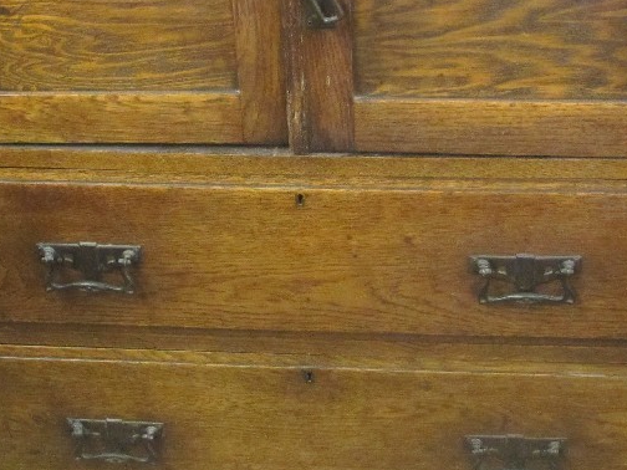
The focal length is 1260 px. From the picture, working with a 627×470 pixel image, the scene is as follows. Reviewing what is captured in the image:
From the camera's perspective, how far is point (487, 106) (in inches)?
49.8

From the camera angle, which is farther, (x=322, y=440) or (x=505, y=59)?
(x=322, y=440)

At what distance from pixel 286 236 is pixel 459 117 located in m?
0.23

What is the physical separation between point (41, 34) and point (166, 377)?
1.47 ft

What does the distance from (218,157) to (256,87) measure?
91 millimetres

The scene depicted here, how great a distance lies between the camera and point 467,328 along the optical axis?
1410 mm

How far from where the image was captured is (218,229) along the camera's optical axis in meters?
1.37

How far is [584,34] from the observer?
3.99 feet

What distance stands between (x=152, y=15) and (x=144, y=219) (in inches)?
9.3

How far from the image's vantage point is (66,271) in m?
1.42

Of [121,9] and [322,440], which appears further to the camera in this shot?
[322,440]

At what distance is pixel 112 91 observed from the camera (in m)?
1.30

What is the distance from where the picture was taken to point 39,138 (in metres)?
1.33

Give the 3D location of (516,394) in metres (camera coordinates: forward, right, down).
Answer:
(1.46, 0.23, 0.18)

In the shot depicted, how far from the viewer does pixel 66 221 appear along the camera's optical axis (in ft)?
4.54

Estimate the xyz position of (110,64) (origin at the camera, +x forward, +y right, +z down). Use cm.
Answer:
(129, -21, -18)

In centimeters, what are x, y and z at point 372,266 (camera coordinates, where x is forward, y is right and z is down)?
(137, 6, 3)

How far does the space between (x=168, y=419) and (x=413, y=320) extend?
34cm

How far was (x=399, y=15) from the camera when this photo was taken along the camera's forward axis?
48.1 inches

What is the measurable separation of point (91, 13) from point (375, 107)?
30cm
